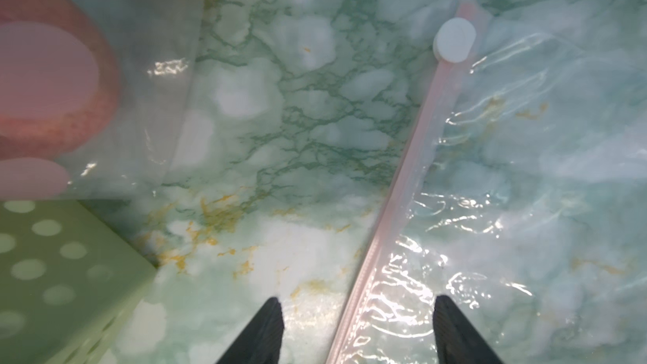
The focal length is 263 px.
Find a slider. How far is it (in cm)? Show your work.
Position in the image: (455, 40)
Edges: (437, 32), (471, 48)
Apparent span = √((471 - 437)² + (48 - 32)²) = 38 px
True span ≈ 1.6 cm
Distance = focal length · true span / apparent span = 263 · 1.6 / 38 = 11.1 cm
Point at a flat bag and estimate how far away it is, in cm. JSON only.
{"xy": [550, 176], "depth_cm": 12.0}
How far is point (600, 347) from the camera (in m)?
0.129
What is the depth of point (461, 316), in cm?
8.2
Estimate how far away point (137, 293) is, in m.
0.124
